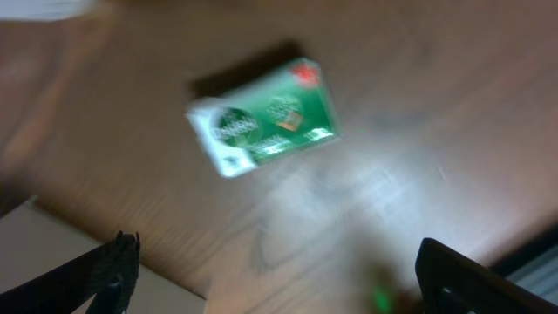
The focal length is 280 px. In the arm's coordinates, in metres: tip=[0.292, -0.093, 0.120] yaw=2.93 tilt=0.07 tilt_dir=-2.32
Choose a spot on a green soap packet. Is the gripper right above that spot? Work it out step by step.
Green soap packet: pixel (268, 120)
Going straight down, the gripper lands at: (272, 151)
Offset right in the picture: about -0.003 m
Offset up in the picture: about 0.022 m
Picture right, in the arm's axes = (cos(yaw), sin(yaw)) = (cos(2.93), sin(2.93)) = (-0.978, 0.210)
Picture up, in the arm's axes = (-sin(yaw), cos(yaw)) = (-0.210, -0.978)
Move = offset right * picture right + offset up * picture up = -0.003 * (-0.978, 0.210) + 0.022 * (-0.210, -0.978) = (-0.002, -0.022) m
Goal = tip + move = (0.292, -0.093) + (-0.002, -0.022) = (0.290, -0.115) m
Length of the move = sqrt((-0.002)^2 + (-0.022)^2) = 0.022 m
Lined up (within 0.02 m)? 0.022 >= 0.02, so no
